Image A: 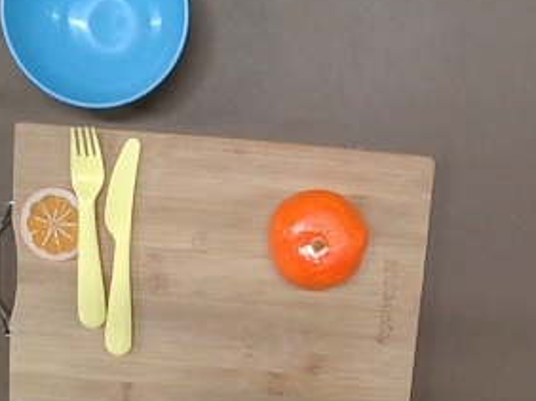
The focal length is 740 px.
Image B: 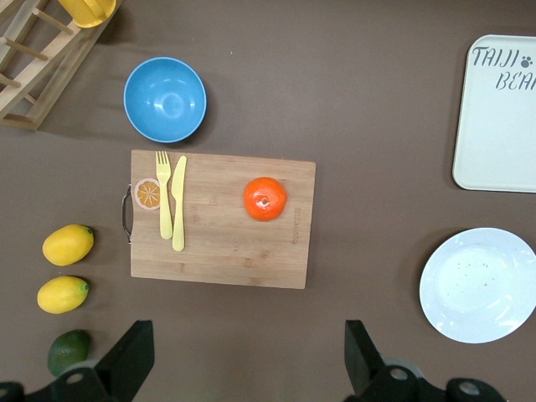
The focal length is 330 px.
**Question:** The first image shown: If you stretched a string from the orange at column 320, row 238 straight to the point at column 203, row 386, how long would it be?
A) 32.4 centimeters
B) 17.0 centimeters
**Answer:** B) 17.0 centimeters

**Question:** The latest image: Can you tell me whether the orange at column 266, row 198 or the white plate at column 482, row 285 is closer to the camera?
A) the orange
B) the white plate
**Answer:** A) the orange

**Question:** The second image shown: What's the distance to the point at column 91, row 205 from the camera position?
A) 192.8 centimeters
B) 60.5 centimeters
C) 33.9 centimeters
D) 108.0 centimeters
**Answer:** B) 60.5 centimeters

